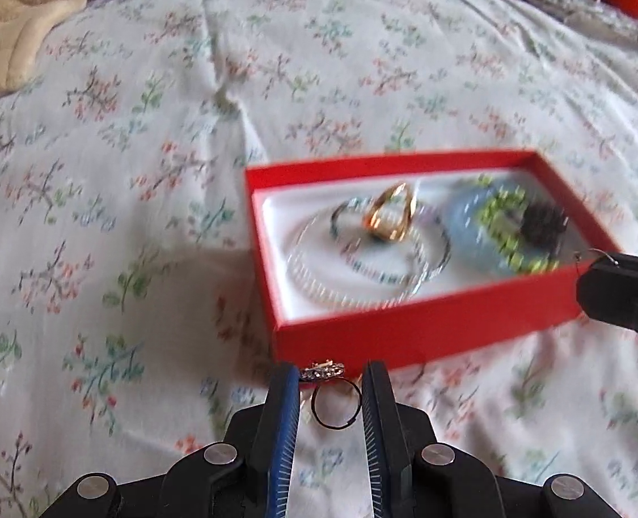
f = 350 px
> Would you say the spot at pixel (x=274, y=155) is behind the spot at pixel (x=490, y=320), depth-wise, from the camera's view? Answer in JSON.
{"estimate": true}
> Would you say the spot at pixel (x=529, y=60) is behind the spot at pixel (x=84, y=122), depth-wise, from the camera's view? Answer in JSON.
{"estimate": true}
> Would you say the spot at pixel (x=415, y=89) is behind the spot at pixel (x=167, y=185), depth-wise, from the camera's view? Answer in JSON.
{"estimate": true}
